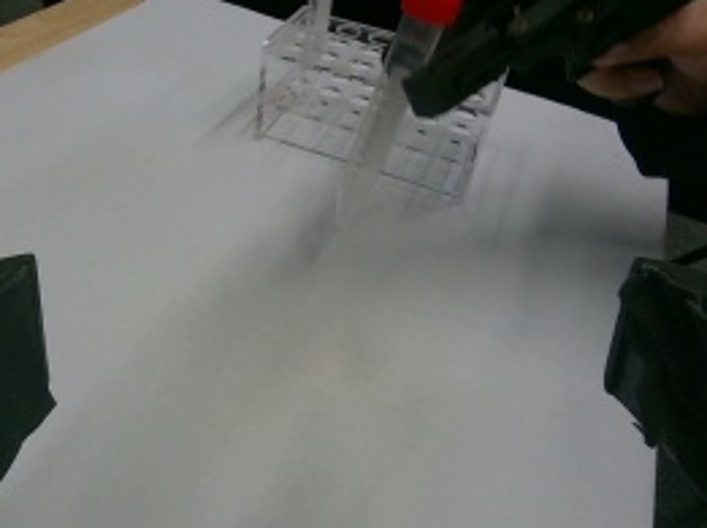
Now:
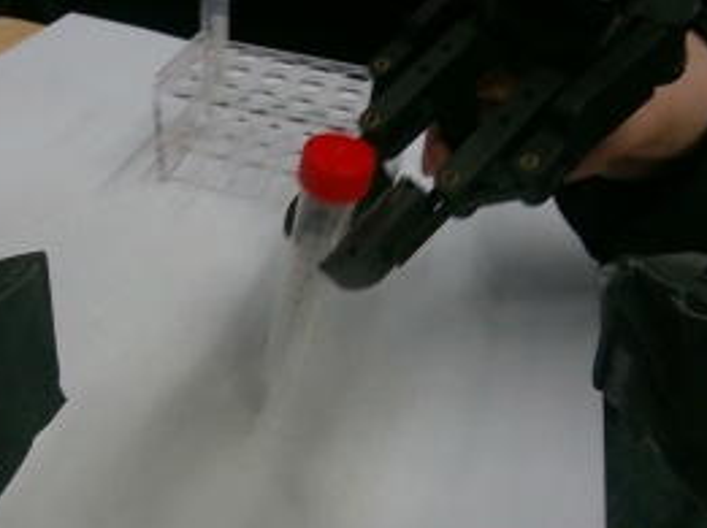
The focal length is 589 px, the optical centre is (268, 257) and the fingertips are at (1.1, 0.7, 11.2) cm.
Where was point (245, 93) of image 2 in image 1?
[345, 61]
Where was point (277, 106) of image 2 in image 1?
[374, 75]
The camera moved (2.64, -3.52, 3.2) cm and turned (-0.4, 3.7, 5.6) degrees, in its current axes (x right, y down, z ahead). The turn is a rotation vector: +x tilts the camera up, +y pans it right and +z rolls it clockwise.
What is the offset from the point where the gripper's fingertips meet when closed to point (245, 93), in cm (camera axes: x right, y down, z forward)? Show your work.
Match in image 1: (345, 61)
Lens distortion: small
Without the rotation = (345, 61) rotated by (0.4, -3.7, -5.6) degrees = (287, 53)
Disparity in x = 287 - 245 = 42 px
Pixels from centre = 287 - 268 = 19 px
Depth = (focal length * move right - pixels from centre * move ahead) / disparity = (589 * 2.64 - 19 * 3.2) / 42 = (1554.96 - 60.8) / 42 = 1494.16 / 42 = 35.6 cm
Right of the camera = (x - centre x) * depth / focal length = (245 - 268) * 35.6 / 589 = -1.4 cm
Down from the camera = (y - centre y) * depth / focal length = (93 - 257) * 35.6 / 589 = -9.9 cm
Offset = (right, down, depth) - fingertips = (-1.4, -9.9, 35.6) - (1.1, 0.7, 11.2) = (-2.5, -10.6, 24.4) cm
If I closed now, would that point be between the fingertips? no
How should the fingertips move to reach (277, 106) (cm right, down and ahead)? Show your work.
Match in image 1: (374, 75)
Lens distortion: small
Without the rotation = (374, 75) rotated by (0.4, -3.7, -5.6) degrees = (317, 64)
Disparity in y = 64 - 106 = -42 px
Pixels from centre = 64 - 257 = -193 px
Depth = (focal length * move down - pixels from centre * move ahead) / disparity = (589 * (-3.52) - (-193) * 3.2) / (-42) = (-2073.28 - (-617.6)) / (-42) = -1455.68 / (-42) = 34.7 cm
Right of the camera = (x - centre x) * depth / focal length = (277 - 268) * 34.7 / 589 = 0.5 cm
Down from the camera = (y - centre y) * depth / focal length = (106 - 257) * 34.7 / 589 = -8.9 cm
Offset = (right, down, depth) - fingertips = (0.5, -8.9, 34.7) - (1.1, 0.7, 11.2) = (-0.6, -9.6, 23.5) cm
If I closed now, would that point be between the fingertips? no
